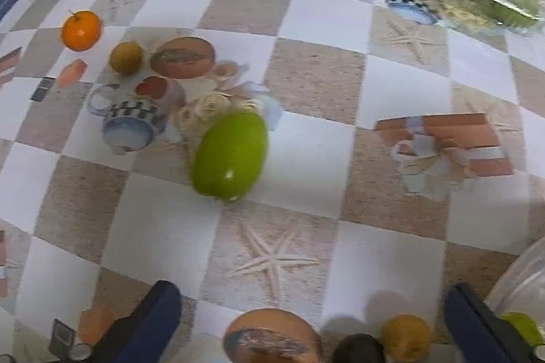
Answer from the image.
> If this photo were mirrored left-to-right, would the green mango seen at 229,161 appear on the right or left of the orange seen at 81,29?
left
> If your gaze crosses the photo side to side and lands on the small yellow fruit seen at 125,59 later than the green mango, which edge is it heading toward, right or left?
left
> Of the two sideways gaps around the small yellow fruit seen at 125,59, is the gap to the left border the smaller one?
yes
